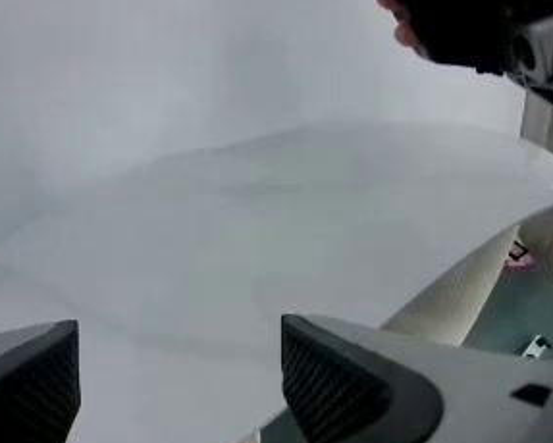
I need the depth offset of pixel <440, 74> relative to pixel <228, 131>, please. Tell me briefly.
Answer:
It's 5.7 inches deeper.
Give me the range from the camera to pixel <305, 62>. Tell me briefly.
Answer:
The camera is 24.5 inches from pixel <305, 62>.
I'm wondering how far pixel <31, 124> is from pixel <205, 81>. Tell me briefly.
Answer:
The distance is about 15.0 inches.
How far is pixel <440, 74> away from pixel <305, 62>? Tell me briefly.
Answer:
17.3 inches or so.
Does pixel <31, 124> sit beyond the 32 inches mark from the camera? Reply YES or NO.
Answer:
NO.
